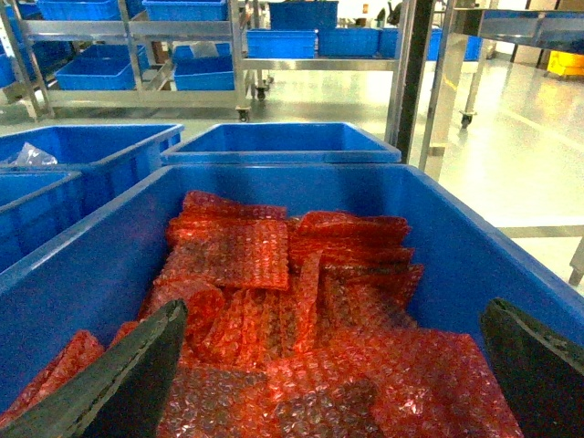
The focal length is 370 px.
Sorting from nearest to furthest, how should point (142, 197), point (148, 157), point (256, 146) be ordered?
point (142, 197) < point (148, 157) < point (256, 146)

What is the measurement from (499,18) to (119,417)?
30.46 inches

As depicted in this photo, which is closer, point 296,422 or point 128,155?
point 296,422

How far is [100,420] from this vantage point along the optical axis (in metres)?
0.063

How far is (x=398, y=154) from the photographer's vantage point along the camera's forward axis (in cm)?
54.1

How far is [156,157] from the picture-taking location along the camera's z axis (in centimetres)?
75.1

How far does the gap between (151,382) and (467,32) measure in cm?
79.7

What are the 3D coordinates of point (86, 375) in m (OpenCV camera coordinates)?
(-0.040, 0.028, 0.069)

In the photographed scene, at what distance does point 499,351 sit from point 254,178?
1.451 feet

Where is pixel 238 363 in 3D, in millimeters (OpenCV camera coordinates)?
(-43, 99, 267)

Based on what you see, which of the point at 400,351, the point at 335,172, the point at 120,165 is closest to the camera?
the point at 400,351

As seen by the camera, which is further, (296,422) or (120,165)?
(120,165)

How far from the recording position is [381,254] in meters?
0.418

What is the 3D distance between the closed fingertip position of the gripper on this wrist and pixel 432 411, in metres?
0.155

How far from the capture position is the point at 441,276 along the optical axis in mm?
364

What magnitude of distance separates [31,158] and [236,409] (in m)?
0.731

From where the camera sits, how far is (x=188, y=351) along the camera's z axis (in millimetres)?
268

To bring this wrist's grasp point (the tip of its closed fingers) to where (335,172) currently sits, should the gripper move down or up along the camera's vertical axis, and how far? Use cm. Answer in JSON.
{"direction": "up", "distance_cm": 9.9}

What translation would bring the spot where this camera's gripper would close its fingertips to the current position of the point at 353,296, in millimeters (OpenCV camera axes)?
(50, 50, 289)

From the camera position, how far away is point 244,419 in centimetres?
22.0

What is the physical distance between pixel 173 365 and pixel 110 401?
1.07 inches

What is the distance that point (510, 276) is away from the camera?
0.815 feet

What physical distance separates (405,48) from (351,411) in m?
0.687

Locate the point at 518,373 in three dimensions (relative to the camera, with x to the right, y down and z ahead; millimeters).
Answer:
(52, 34, 86)

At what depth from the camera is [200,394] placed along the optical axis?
0.227 meters

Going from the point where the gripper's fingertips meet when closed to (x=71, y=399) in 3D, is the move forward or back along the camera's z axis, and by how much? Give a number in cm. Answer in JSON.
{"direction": "back", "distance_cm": 3.8}

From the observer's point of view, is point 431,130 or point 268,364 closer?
point 268,364
